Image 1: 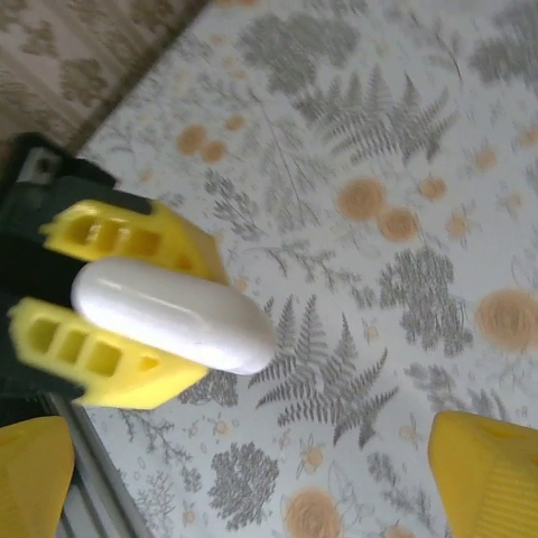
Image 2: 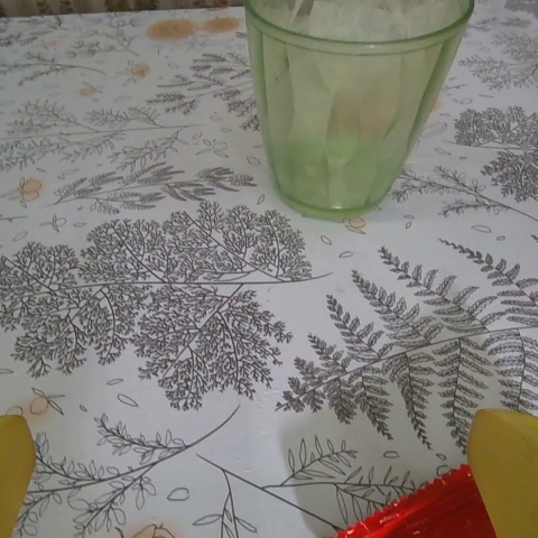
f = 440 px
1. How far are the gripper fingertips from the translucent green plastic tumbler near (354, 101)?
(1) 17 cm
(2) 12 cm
2
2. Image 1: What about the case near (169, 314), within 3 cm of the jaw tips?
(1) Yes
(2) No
2
